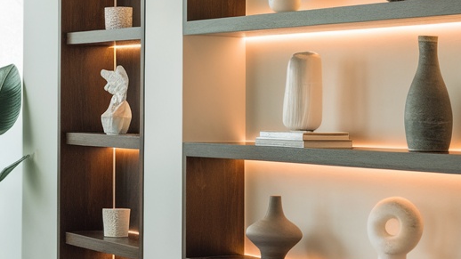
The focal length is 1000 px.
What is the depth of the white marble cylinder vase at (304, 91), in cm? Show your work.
Endpoints: (302, 52), (302, 131)
Real size ≈ 28.1 cm
Apparent size = 131 - 52 = 79 px
Distance = focal length * real size / apparent size = 1000 * 28.1 / 79 = 355.7 cm
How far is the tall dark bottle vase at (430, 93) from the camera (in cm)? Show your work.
Endpoints: (428, 35), (427, 152)
Real size ≈ 35.6 cm
Apparent size = sqrt((428 - 427)^2 + (152 - 35)^2) = 117 px
Distance = focal length * real size / apparent size = 1000 * 35.6 / 117 = 304.3 cm
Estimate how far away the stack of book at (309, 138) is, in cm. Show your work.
Endpoints: (254, 140), (351, 140)
Real size ≈ 33.3 cm
Apparent size = 351 - 254 = 97 px
Distance = focal length * real size / apparent size = 1000 * 33.3 / 97 = 343.3 cm
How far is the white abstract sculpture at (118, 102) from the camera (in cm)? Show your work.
Endpoints: (117, 66), (117, 135)
Real size ≈ 31.3 cm
Apparent size = 135 - 66 = 69 px
Distance = focal length * real size / apparent size = 1000 * 31.3 / 69 = 453.6 cm
